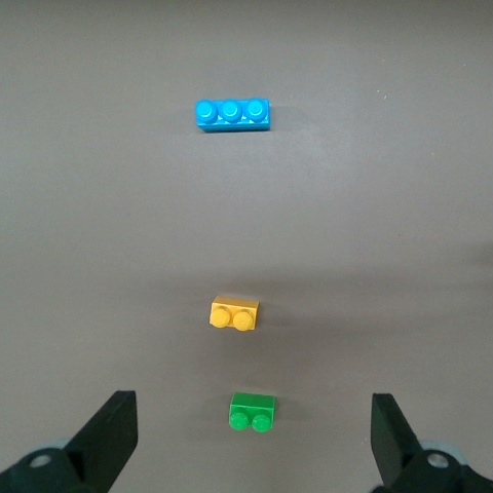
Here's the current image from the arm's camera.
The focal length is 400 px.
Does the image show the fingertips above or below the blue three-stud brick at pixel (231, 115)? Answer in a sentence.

In the image, the fingertips are below the blue three-stud brick at pixel (231, 115).

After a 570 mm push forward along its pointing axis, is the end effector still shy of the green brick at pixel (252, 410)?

No

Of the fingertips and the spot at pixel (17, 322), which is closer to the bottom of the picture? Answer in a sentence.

The fingertips are closer to the bottom edge than the spot at pixel (17, 322).

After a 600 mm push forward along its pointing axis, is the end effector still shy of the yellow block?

No

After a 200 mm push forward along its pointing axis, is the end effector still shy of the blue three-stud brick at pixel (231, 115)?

Yes

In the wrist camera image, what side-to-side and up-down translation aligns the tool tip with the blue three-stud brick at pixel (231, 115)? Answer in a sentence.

The offset is 54 mm to the left and 205 mm up.

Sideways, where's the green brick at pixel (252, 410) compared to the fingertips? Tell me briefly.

Probably 32 mm to the left.

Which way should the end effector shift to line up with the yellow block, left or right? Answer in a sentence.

I'd say left.

